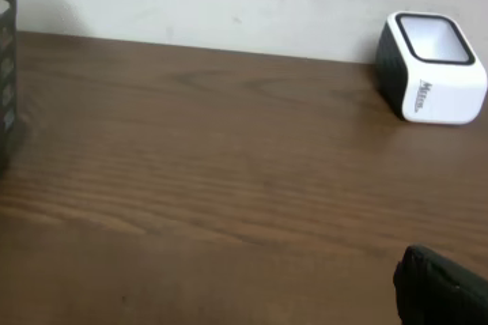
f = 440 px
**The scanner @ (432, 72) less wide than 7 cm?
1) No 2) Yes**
1) No

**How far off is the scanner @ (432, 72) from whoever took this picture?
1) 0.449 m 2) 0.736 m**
1) 0.449 m

